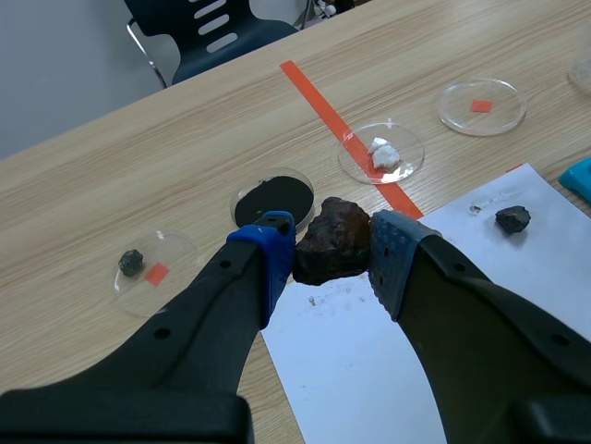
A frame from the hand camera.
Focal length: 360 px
### Which direction, right or left, is a sideways-moving arm going if it passes over the similar dark angular rock @ column 130, row 263 before the small dark brown-black lumpy rock @ column 513, row 219?
A) right
B) left
A

### Suppose the small dark brown-black lumpy rock @ column 513, row 219 is pushed on its right side, camera view. Does it slide toward the similar dark angular rock @ column 130, row 263?
A) yes
B) no
A

